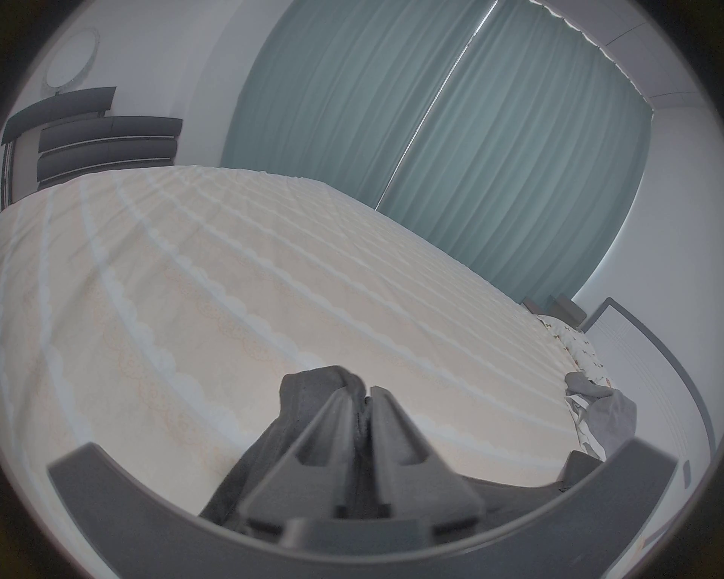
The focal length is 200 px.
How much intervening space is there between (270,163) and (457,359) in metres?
1.84

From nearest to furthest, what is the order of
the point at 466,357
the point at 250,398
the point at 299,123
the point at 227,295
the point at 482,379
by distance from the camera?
the point at 250,398, the point at 227,295, the point at 482,379, the point at 466,357, the point at 299,123

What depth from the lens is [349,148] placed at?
1178 millimetres

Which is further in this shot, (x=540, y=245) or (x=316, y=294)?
(x=540, y=245)

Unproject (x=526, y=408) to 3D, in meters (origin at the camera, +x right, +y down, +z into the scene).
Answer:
(0.266, 0.191, 0.223)

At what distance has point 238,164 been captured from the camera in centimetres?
144.1

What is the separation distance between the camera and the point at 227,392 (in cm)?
10.2

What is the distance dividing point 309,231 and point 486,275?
136.2cm

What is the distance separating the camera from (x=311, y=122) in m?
1.15

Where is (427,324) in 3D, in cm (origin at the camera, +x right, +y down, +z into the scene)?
(10.0, 5.3, 28.7)

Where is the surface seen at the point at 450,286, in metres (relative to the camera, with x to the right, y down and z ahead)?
(0.248, -0.008, 0.514)

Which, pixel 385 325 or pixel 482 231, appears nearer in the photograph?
pixel 385 325

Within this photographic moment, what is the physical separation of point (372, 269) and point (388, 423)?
304 mm

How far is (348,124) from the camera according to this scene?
110.5 centimetres

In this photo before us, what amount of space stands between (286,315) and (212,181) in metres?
0.44

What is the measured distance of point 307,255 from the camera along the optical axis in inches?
11.33

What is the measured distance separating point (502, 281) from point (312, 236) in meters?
1.45

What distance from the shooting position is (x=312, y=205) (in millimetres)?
527

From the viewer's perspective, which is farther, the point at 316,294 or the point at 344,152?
the point at 344,152

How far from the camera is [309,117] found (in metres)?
1.14

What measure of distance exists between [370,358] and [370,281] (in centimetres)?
15.2

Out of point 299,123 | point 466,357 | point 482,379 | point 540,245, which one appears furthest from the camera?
point 299,123

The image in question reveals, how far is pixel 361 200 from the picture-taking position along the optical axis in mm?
1318
